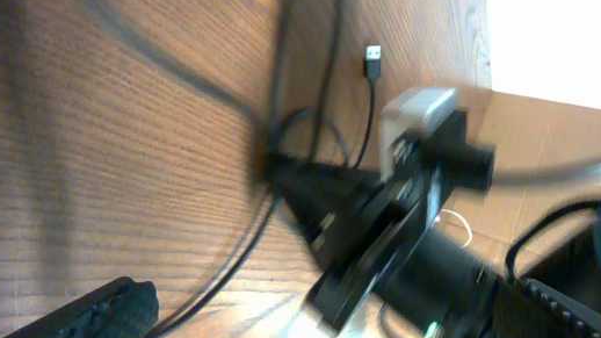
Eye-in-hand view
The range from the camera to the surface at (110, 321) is 3.4 inches.
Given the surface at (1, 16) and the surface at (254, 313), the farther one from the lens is the surface at (254, 313).
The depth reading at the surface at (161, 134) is 7.2 inches.
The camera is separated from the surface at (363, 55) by 13.1 inches.
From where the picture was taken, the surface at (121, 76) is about 6.2 inches away.
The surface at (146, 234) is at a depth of 7.6 inches.
